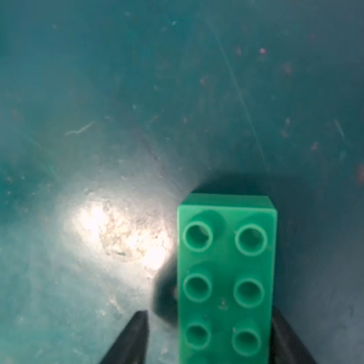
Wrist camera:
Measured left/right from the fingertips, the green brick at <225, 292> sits 10 mm right.
